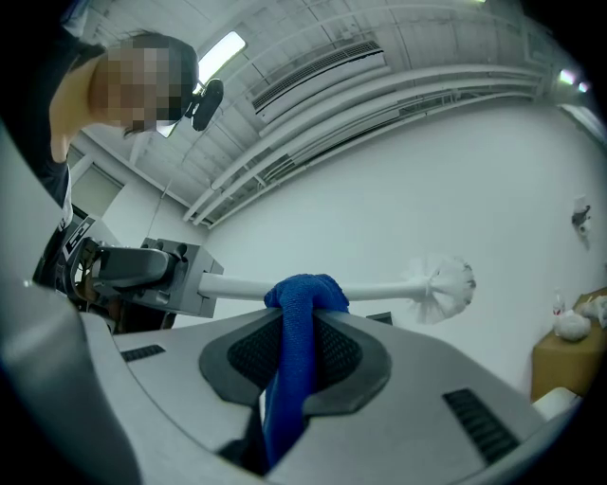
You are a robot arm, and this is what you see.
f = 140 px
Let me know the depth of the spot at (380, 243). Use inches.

About 30.4in from the camera.

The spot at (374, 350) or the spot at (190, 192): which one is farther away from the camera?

The spot at (190, 192) lies farther out.

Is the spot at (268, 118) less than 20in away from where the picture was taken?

No.

